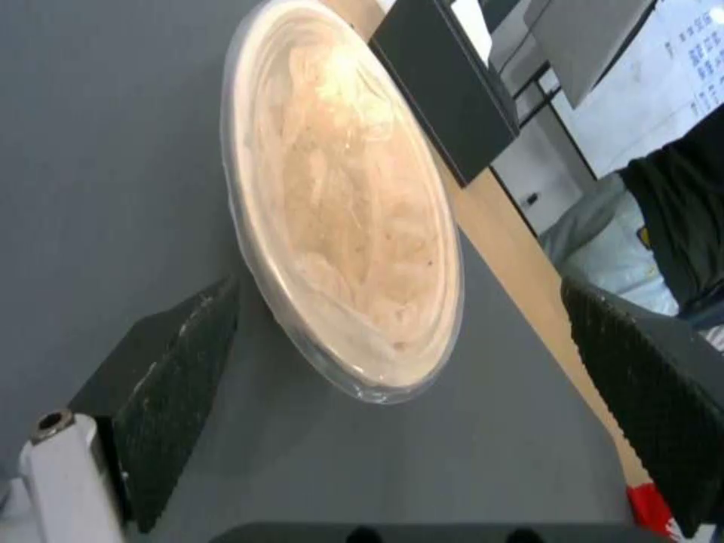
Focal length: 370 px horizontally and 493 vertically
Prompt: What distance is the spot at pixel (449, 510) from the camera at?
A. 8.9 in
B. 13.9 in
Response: A

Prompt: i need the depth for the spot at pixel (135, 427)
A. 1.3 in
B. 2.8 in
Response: B

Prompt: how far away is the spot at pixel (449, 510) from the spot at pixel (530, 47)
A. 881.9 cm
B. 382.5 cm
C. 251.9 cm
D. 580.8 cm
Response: C

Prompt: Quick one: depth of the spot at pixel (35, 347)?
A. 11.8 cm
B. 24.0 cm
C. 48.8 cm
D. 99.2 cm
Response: A

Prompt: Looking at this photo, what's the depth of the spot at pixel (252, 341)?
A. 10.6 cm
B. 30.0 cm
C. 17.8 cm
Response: C

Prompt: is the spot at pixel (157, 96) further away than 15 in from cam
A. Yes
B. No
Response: B

